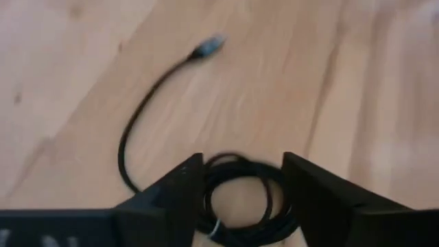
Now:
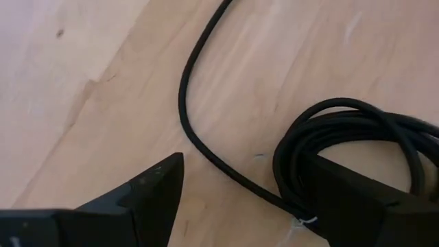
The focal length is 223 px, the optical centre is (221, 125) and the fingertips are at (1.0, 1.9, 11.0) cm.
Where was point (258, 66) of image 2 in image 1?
[179, 129]
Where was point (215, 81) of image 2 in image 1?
[148, 139]
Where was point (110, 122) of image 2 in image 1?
[60, 173]
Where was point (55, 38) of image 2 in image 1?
[13, 104]
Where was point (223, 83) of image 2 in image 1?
[153, 141]
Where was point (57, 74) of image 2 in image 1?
[13, 134]
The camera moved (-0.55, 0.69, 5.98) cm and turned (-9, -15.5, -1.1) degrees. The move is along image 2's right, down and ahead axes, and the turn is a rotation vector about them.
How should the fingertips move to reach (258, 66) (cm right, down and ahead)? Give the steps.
In image 1: (179, 129)
Lens distortion: small
Corrected for the turn = (179, 129) rotated by (9, 15.5, 1.1) degrees = (240, 94)
Shift in y = 94 - 66 = 28 px
Pixels from centre = 94 - 125 = -31 px
Depth = (focal length × move down - pixels from centre × move ahead) / shift = (223 × 0.69 - (-31) × 5.98) / 28 = (153.87 - (-185.38)) / 28 = 339.25 / 28 = 12.1 cm
Right of the camera = (x - centre x) × depth / focal length = (258 - 221) × 12.1 / 223 = 2.0 cm
Down from the camera = (y - centre y) × depth / focal length = (66 - 125) × 12.1 / 223 = -3.2 cm
From the fingertips = (right, down, depth) - fingertips = (2.0, -3.2, 12.1) - (1.0, 1.9, 11.0) = (1.0, -5.1, 1.1) cm
Between the fingers? no
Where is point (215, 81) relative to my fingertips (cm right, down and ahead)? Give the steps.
In image 1: (148, 139)
Lens distortion: small
Corrected for the turn = (148, 139) rotated by (9, 15.5, 1.1) degrees = (211, 103)
Shift in y = 103 - 81 = 22 px
Pixels from centre = 103 - 125 = -22 px
Depth = (focal length × move down - pixels from centre × move ahead) / shift = (223 × 0.69 - (-22) × 5.98) / 22 = (153.87 - (-131.56)) / 22 = 285.43 / 22 = 13.0 cm
Right of the camera = (x - centre x) × depth / focal length = (215 - 221) × 13.0 / 223 = -0.3 cm
Down from the camera = (y - centre y) × depth / focal length = (81 - 125) × 13.0 / 223 = -2.6 cm
From the fingertips = (right, down, depth) - fingertips = (-0.3, -2.6, 13.0) - (1.0, 1.9, 11.0) = (-1.3, -4.5, 2.0) cm
Between the fingers? no
